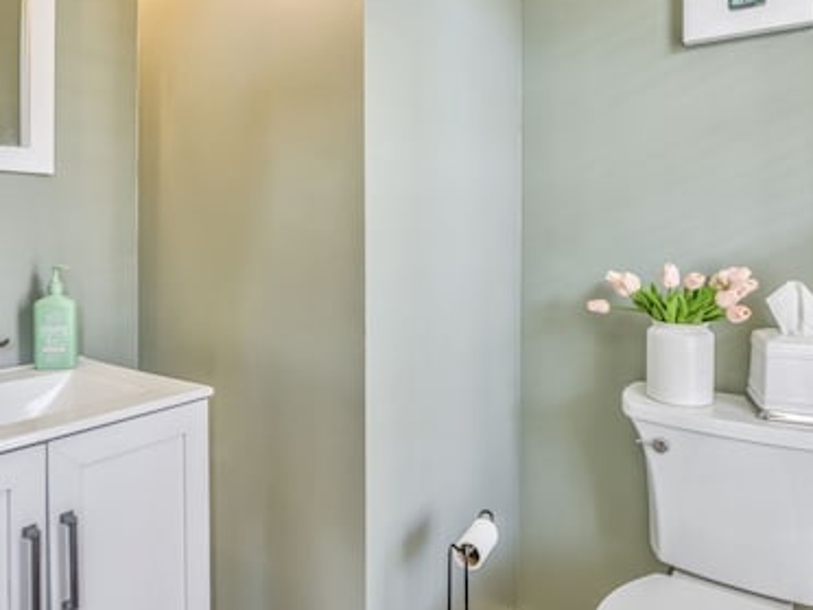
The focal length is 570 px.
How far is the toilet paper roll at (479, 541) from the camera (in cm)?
122.3
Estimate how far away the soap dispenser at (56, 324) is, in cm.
134.6
